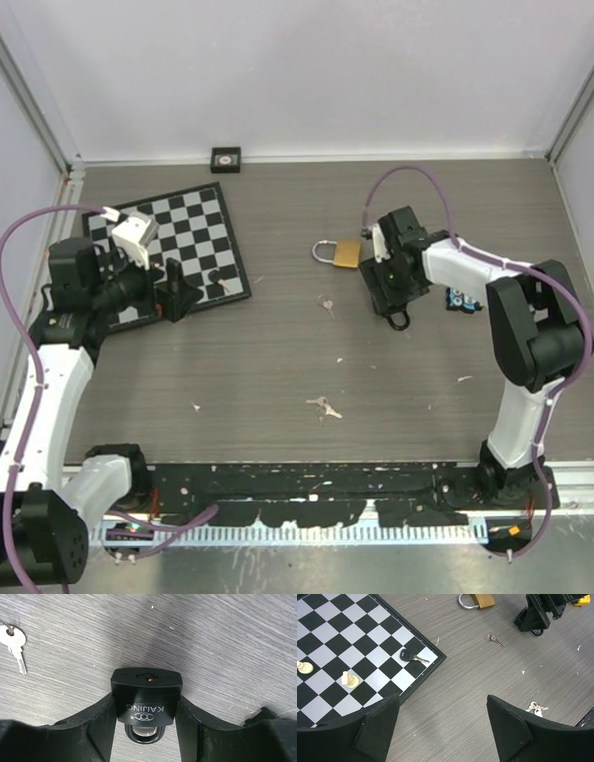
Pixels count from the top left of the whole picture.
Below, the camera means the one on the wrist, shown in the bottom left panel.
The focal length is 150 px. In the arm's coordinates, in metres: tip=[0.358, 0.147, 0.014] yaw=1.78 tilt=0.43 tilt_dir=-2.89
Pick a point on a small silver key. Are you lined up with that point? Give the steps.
Small silver key: pixel (16, 643)
Spot straight below the gripper: (146, 695)
Error right in the image ≈ -0.109 m
Error up in the image ≈ 0.052 m
Image right, in the arm's axes = (cos(yaw), sin(yaw)) = (cos(1.78), sin(1.78)) = (-0.208, 0.978)
Image up, in the arm's axes = (-sin(yaw), cos(yaw)) = (-0.978, -0.208)
Move = error right × image right + error up × image up = -0.109 × (-0.208, 0.978) + 0.052 × (-0.978, -0.208) = (-0.028, -0.117) m
New position = tip + move = (0.358, 0.147) + (-0.028, -0.117) = (0.330, 0.030) m
Distance to move = √((-0.028)² + (-0.117)²) = 0.120 m
Lined up (within 0.02 m)? 0.120 ≥ 0.02, so no
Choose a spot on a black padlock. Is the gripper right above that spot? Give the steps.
Black padlock: pixel (146, 695)
Spot straight below the gripper: (146, 695)
Error right in the image ≈ 0.002 m
Error up in the image ≈ 0.017 m
Image right, in the arm's axes = (cos(yaw), sin(yaw)) = (cos(1.78), sin(1.78)) = (-0.208, 0.978)
Image up, in the arm's axes = (-sin(yaw), cos(yaw)) = (-0.978, -0.208)
Move = error right × image right + error up × image up = 0.002 × (-0.208, 0.978) + 0.017 × (-0.978, -0.208) = (-0.017, -0.002) m
New position = tip + move = (0.358, 0.147) + (-0.017, -0.002) = (0.341, 0.145) m
Distance to move = √((-0.017)² + (-0.002)²) = 0.017 m
Lined up (within 0.02 m)? 0.017 < 0.02, so yes
